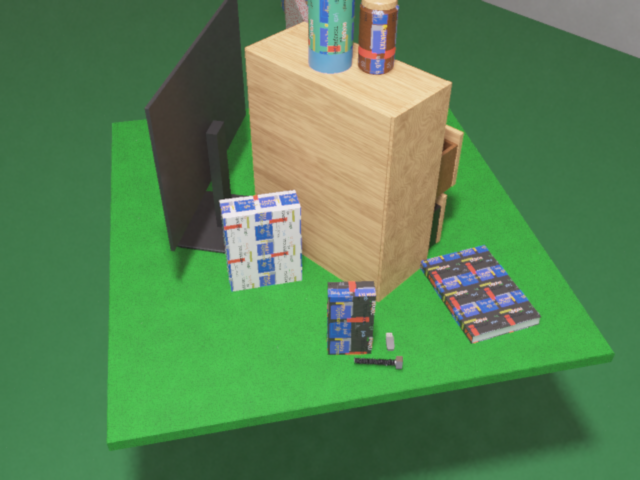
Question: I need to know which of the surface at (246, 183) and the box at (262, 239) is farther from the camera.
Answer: the surface at (246, 183)

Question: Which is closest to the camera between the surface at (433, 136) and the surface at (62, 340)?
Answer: the surface at (433, 136)

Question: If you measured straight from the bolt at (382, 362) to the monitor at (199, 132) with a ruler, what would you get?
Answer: 0.62 m

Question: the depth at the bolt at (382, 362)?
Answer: 1.40 m

